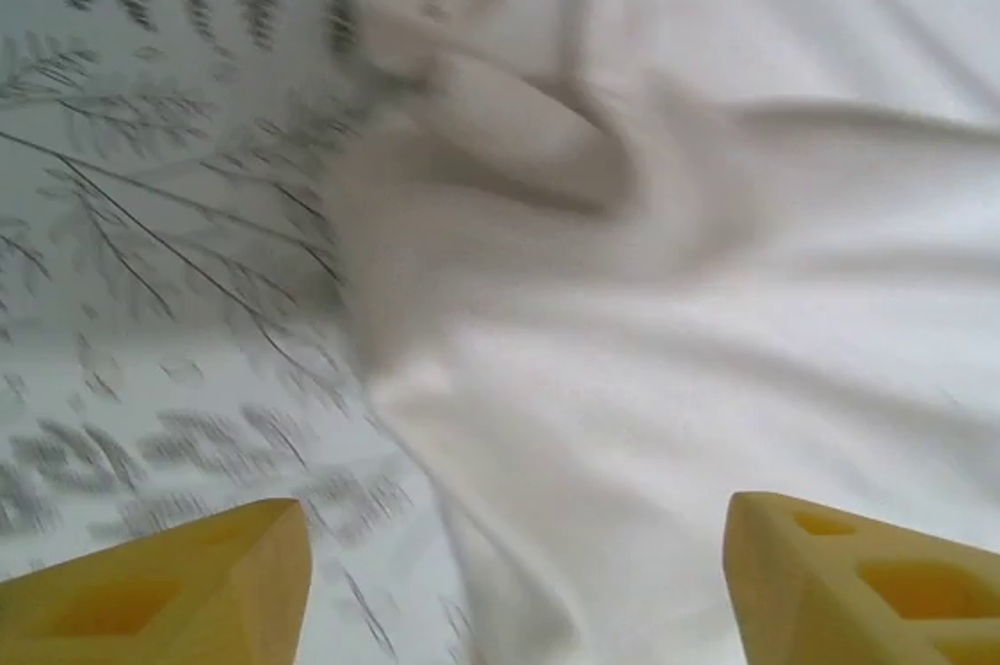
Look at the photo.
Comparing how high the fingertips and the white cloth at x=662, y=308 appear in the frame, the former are lower.
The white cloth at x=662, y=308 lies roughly 3.4 inches from the fingertips.
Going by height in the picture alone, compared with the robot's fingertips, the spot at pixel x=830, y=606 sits lower.
